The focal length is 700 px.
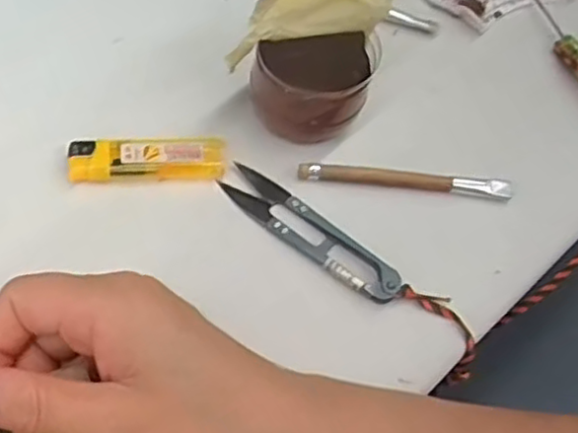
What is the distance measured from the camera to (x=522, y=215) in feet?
1.265

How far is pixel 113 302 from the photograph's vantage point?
225 millimetres

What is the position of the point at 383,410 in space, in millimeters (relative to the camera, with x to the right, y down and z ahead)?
(34, 70, 256)

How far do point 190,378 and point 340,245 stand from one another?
14.3 centimetres

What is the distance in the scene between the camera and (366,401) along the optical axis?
0.840 feet

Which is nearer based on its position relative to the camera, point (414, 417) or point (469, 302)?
point (414, 417)

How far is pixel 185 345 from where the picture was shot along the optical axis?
0.226m

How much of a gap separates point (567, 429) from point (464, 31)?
0.244 meters

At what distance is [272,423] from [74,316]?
7.4 cm

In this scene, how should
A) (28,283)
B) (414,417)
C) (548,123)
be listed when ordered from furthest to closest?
(548,123)
(414,417)
(28,283)

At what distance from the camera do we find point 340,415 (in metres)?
0.244

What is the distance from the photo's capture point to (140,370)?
22.0 cm

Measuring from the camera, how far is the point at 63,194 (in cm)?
34.4

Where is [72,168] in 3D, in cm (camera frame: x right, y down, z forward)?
(-10.8, -2.4, 34.1)

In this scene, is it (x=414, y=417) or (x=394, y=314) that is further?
(x=394, y=314)

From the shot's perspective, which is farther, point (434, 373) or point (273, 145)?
point (273, 145)

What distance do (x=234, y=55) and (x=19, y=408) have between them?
202 mm

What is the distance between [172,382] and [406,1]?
0.317 m

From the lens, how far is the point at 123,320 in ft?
0.728

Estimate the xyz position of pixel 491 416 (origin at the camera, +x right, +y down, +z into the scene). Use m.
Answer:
(0.080, 0.080, 0.288)

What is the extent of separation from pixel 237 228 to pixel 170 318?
0.121 meters

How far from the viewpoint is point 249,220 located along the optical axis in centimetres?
35.0

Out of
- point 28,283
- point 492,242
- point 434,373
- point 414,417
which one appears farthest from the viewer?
point 492,242
